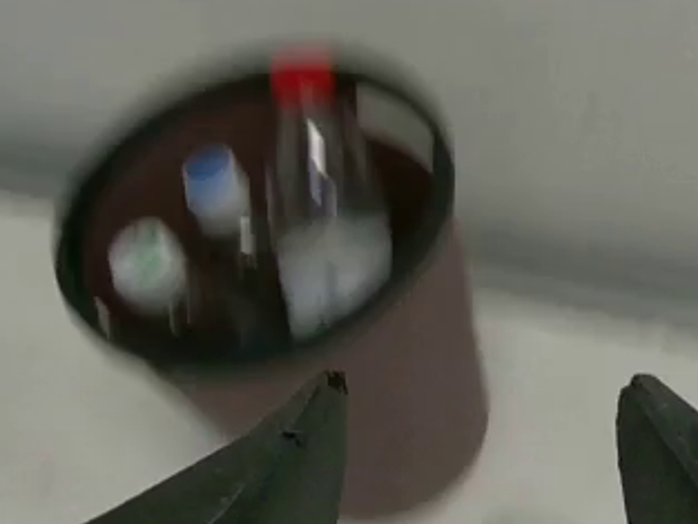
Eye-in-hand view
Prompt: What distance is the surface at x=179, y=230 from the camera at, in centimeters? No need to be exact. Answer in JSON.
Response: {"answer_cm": 49}

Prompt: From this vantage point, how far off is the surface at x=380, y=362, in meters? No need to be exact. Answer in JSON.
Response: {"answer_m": 0.42}

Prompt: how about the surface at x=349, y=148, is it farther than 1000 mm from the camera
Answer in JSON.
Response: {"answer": false}

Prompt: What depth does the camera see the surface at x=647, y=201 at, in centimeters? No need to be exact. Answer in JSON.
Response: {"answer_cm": 60}

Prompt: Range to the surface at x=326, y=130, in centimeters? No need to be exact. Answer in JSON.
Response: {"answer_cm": 46}

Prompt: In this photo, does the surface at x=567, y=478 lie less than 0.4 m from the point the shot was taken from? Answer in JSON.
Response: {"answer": false}

